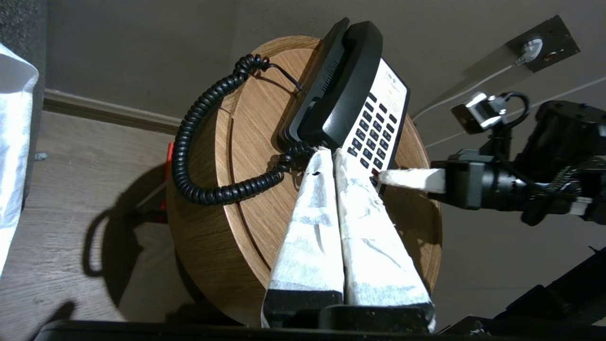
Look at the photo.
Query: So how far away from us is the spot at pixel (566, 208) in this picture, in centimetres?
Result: 31.4cm.
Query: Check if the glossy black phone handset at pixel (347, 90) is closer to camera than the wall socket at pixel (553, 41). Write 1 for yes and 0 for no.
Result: 1
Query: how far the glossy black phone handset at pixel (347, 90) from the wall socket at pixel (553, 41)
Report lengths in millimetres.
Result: 579mm.
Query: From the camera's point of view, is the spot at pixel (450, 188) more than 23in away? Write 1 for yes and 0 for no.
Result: 0
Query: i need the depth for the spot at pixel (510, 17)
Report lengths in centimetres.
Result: 56.2cm.
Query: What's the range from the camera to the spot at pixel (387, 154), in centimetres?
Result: 40.9cm.
